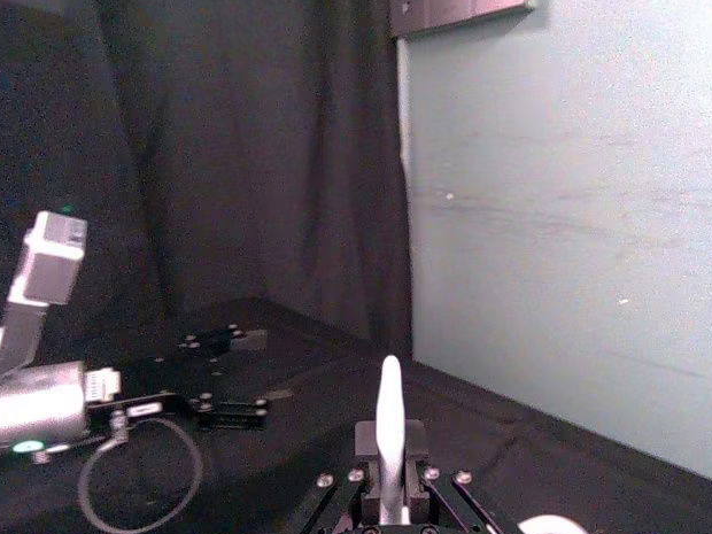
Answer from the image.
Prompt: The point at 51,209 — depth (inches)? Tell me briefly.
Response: The distance from the camera to the point at 51,209 is 26.3 in.

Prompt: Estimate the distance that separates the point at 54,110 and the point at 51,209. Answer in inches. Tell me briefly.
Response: The point at 54,110 and the point at 51,209 are 5.6 in apart.

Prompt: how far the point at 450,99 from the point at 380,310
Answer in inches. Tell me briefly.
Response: Straight-line distance, the point at 450,99 to the point at 380,310: 17.4 in.

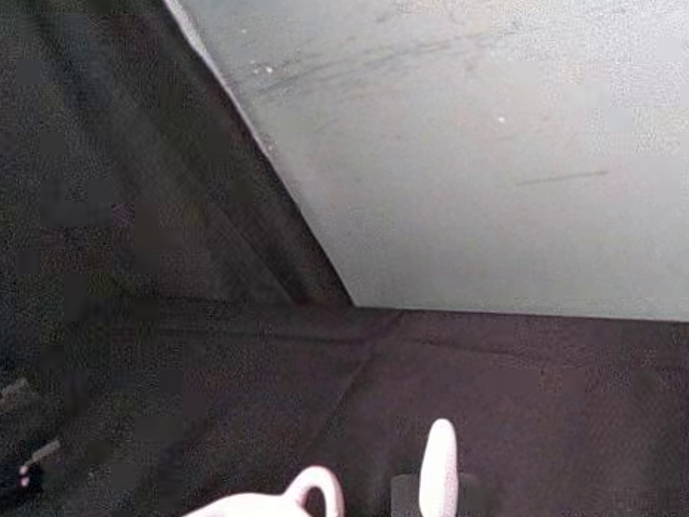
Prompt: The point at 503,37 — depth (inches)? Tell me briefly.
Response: The distance from the camera to the point at 503,37 is 24.8 in.

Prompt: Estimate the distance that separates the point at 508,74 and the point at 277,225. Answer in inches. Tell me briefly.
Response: The point at 508,74 and the point at 277,225 are 18.4 in apart.

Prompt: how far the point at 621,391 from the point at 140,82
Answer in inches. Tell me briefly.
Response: Straight-line distance, the point at 621,391 to the point at 140,82: 30.5 in.

